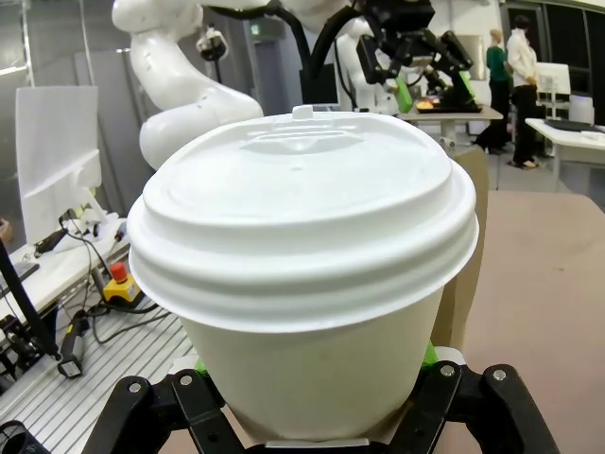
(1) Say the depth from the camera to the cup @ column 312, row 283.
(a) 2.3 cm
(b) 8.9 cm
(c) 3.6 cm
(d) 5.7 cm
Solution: (d) 5.7 cm
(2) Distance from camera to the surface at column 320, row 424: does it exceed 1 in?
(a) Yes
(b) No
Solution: (a) Yes
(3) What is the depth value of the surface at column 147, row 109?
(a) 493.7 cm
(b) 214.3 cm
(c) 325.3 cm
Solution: (c) 325.3 cm
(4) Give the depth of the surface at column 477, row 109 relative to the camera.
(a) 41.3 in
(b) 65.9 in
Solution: (b) 65.9 in
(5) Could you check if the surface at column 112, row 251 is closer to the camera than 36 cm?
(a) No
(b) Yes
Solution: (a) No
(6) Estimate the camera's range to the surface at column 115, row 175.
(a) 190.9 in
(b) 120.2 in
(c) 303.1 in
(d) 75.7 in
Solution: (b) 120.2 in
